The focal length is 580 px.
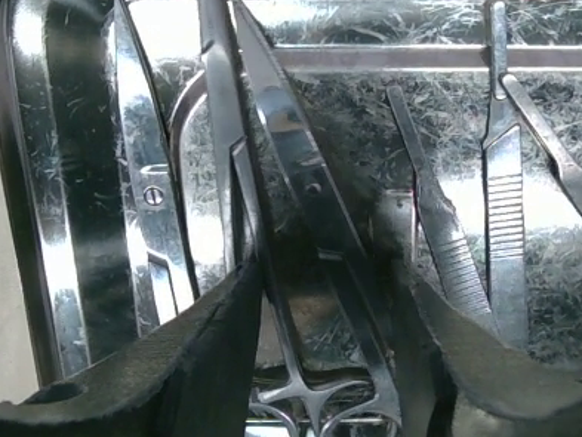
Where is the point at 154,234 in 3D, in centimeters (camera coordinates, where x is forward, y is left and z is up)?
(15.2, 3.4, -0.4)

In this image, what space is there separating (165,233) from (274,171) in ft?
0.107

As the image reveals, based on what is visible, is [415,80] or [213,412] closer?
[213,412]

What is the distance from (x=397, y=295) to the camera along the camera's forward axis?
0.394 ft

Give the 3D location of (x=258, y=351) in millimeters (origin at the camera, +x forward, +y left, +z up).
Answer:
(161, 8, -36)

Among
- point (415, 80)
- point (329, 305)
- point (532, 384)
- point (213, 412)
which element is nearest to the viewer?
point (532, 384)

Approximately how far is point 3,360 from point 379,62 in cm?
13.1

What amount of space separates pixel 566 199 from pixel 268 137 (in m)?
0.077

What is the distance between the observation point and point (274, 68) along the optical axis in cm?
13.5

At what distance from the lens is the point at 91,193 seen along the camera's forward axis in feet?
0.496

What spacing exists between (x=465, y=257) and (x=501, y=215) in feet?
0.047

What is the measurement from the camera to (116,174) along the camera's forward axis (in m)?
0.150

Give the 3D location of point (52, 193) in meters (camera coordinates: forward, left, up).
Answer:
(0.151, 0.059, 0.007)

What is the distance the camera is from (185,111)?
142mm

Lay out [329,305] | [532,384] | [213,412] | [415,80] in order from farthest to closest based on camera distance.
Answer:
[329,305] → [415,80] → [213,412] → [532,384]

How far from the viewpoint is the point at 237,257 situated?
153mm

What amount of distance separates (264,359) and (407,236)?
5.2 centimetres

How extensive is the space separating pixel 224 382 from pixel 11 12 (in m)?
0.095

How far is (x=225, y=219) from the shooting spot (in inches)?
5.90

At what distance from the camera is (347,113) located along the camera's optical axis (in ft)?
0.450

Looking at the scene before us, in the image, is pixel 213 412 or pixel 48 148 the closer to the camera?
pixel 213 412

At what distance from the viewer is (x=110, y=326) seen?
0.163m

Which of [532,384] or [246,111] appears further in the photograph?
[246,111]
